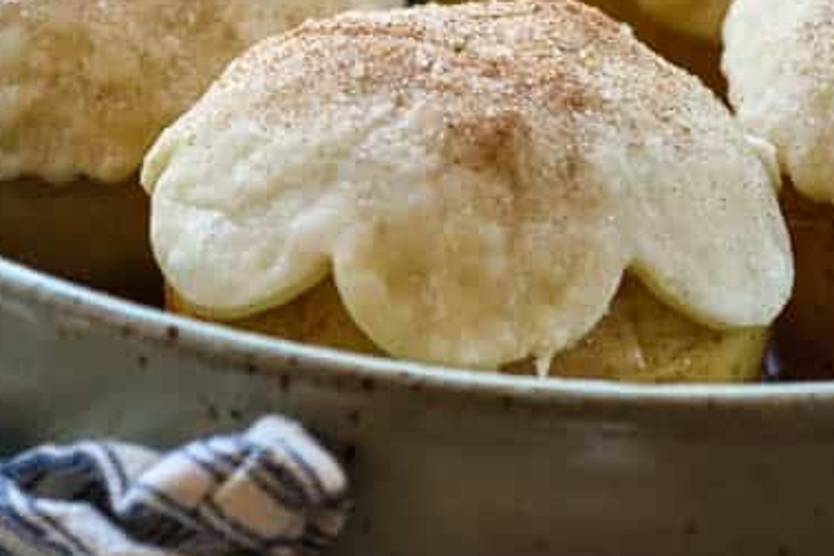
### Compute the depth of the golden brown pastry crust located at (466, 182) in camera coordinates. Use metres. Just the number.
0.586

